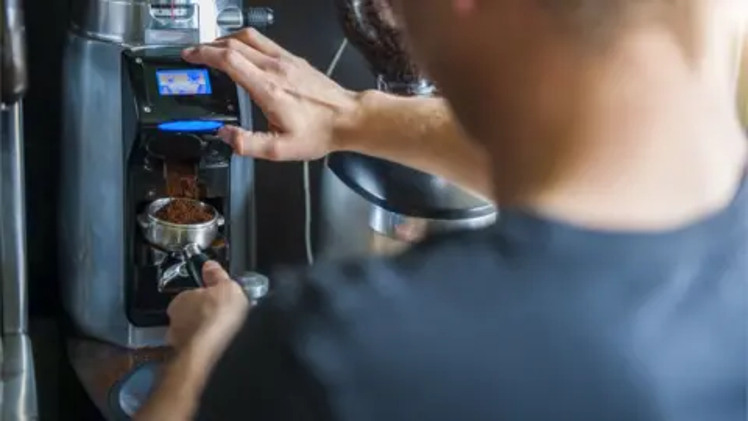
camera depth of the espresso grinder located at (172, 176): 1.7 m
